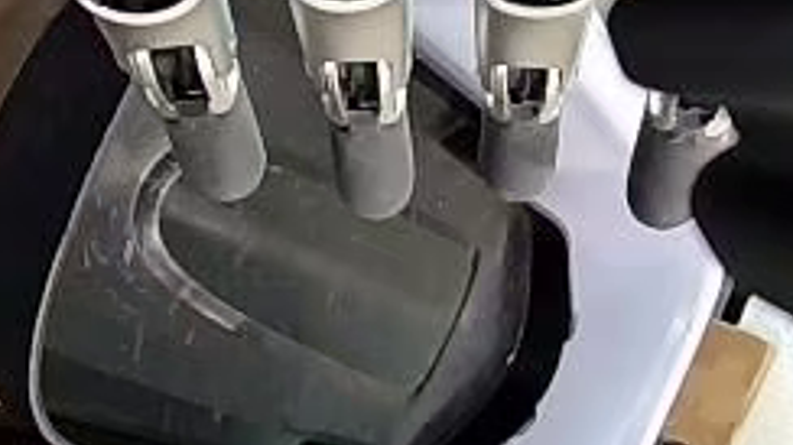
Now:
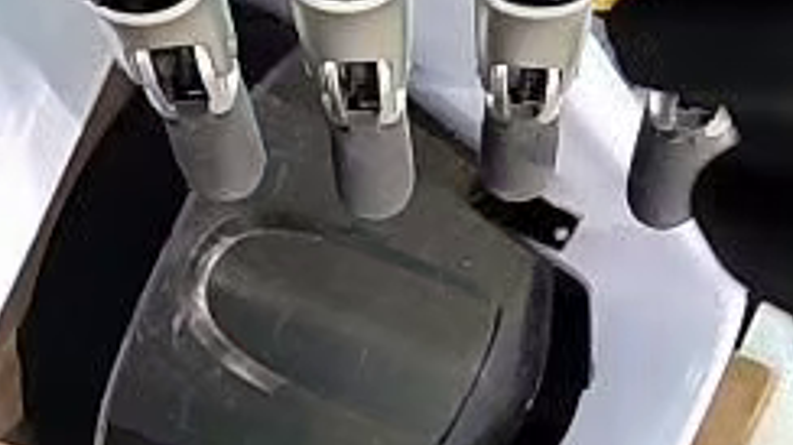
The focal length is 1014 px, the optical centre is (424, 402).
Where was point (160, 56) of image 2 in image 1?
on the gripper
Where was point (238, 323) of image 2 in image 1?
[195, 255]
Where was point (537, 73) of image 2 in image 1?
on the gripper
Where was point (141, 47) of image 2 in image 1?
on the gripper
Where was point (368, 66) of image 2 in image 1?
on the gripper
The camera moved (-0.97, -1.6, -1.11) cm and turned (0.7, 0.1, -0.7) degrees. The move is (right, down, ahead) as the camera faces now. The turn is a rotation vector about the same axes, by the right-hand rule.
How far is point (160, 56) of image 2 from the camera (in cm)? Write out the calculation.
In image 1: it moves with the camera, so can't triangulate
Estimated depth ≈ 13.3 cm
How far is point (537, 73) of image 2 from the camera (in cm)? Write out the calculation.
In image 1: it moves with the camera, so can't triangulate
Estimated depth ≈ 15.3 cm
